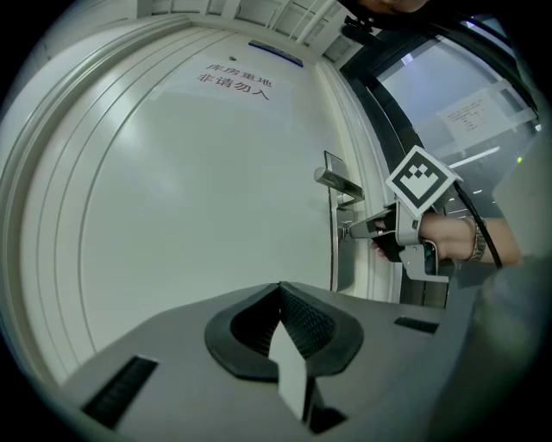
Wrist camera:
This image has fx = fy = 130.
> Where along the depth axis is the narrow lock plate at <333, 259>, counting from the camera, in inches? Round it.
Looks like 10 in.
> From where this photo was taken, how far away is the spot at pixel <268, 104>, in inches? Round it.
I'd say 10 in.
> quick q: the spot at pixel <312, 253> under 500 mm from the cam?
yes
